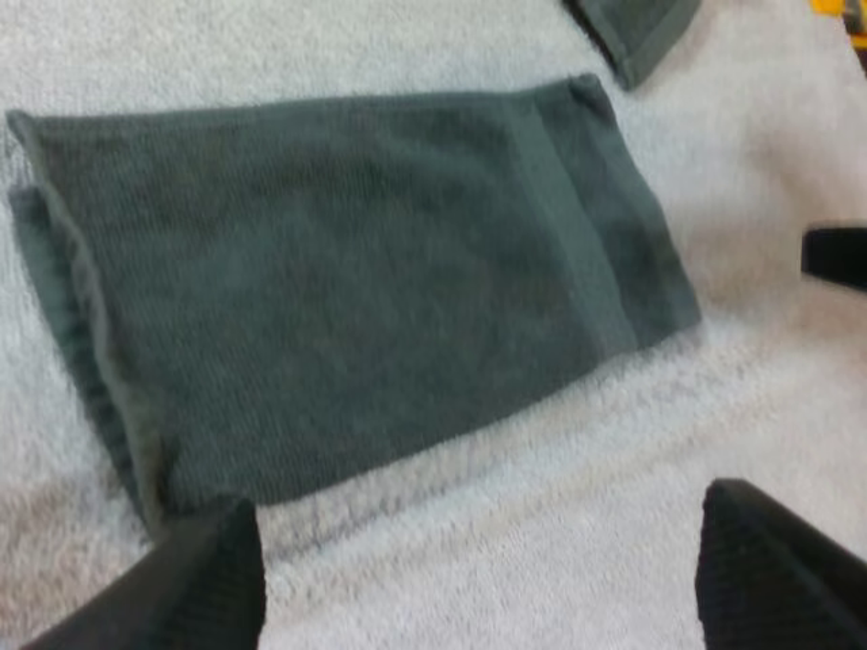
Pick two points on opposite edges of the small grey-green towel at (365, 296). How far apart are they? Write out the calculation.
True span ≈ 14.9 cm
Edge pixels: (292, 103), (423, 447)
Apparent span = √((423 - 292)² + (447 - 103)²) = 368 px
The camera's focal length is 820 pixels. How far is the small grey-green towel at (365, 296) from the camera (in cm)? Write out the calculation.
Distance = focal length × true span / apparent span = 820 × 14.9 / 368 = 33.2 cm
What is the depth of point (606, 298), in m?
0.402
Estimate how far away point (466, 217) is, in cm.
36.9
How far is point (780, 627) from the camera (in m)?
0.083
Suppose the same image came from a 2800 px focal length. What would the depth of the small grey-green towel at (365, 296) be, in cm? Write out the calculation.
Distance = focal length × true span / apparent span = 2800 × 14.9 / 368 = 113.4 cm
